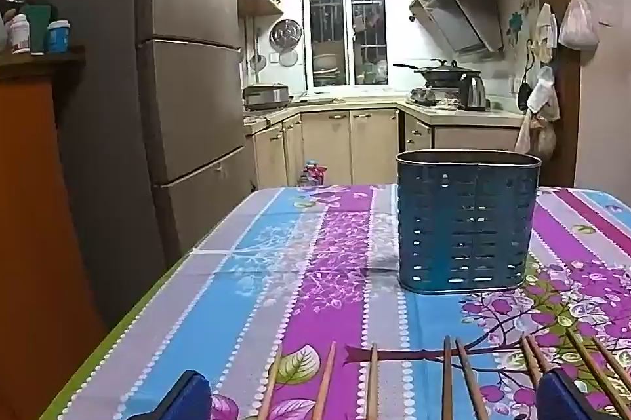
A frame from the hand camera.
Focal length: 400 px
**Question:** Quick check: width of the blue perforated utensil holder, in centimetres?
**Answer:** About 14.1 cm.

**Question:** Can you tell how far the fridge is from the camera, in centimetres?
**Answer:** About 87.5 cm.

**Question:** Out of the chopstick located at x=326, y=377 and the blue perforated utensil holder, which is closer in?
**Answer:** The chopstick.

